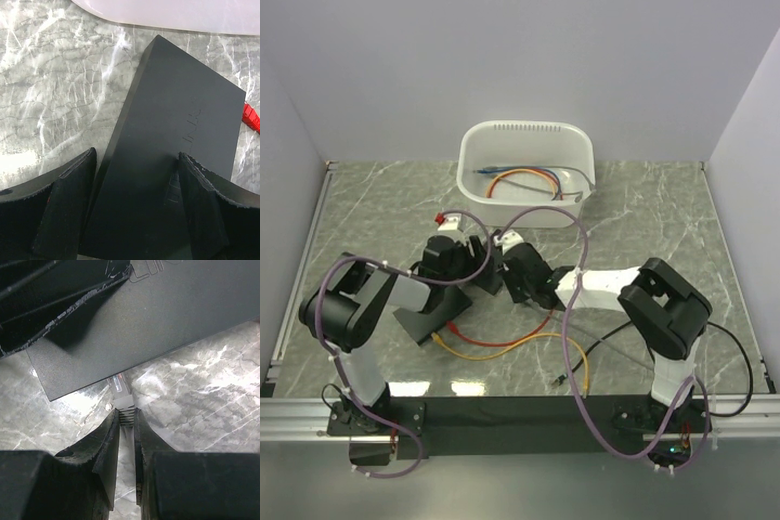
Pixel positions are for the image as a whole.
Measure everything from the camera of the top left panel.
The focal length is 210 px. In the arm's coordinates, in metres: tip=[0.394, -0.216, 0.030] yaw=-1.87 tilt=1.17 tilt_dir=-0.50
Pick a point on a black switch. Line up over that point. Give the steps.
Black switch: at (178, 141)
Spot straight below the gripper: (137, 156)
Offset right in the picture ~ 0.029 m
Offset up in the picture ~ 0.012 m
Picture right, in the arm's axes = (cos(yaw), sin(yaw)) = (cos(-1.87), sin(-1.87)) = (-0.295, -0.956)
Picture up, in the arm's axes = (-sin(yaw), cos(yaw)) = (0.956, -0.295)
Move = offset right * picture right + offset up * picture up = 0.029 * (-0.295, -0.956) + 0.012 * (0.956, -0.295) = (0.003, -0.031) m
Target = tip + move = (0.394, -0.216) + (0.003, -0.031) = (0.397, -0.247) m
Distance to move = sqrt(0.003**2 + (-0.031)**2) = 0.031 m
Lined up before moving (within 0.02 m)? 0.031 >= 0.02, so no
